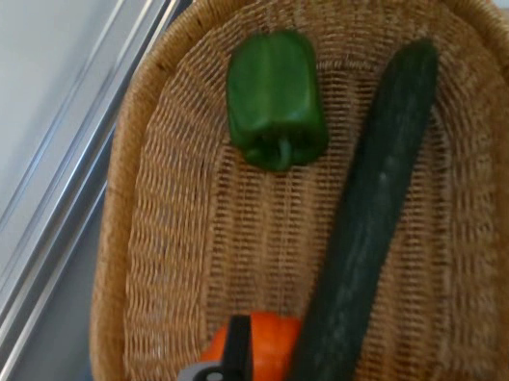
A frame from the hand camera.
**Question:** Is more or less of the cucumber found on the photo's left half than on its right half?
Options: more | less
**Answer:** less

**Question:** After the bell pepper @ (275, 98) and the cucumber trade places, the cucumber ends up on which side of where it started in the image, right or left?
Options: left | right
**Answer:** left

**Question:** Would a line sliding down from the top of the photo reach the bell pepper @ (275, 98) before the cucumber?
Options: yes | no
**Answer:** yes

